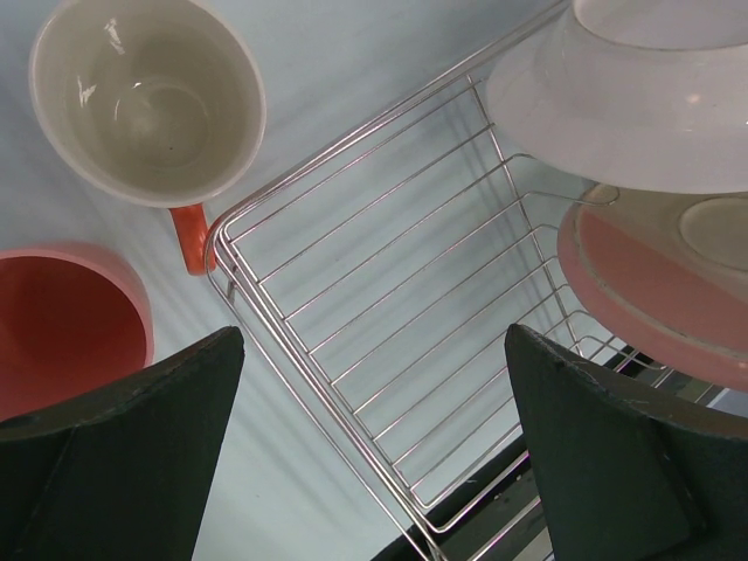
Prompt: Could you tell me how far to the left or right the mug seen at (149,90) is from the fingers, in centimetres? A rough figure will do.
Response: Left 13 cm.

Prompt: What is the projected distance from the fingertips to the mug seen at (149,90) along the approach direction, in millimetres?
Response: 166 mm.

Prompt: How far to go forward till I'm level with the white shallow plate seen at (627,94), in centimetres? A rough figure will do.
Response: 13 cm.

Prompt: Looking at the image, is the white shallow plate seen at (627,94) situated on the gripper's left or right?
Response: Right.

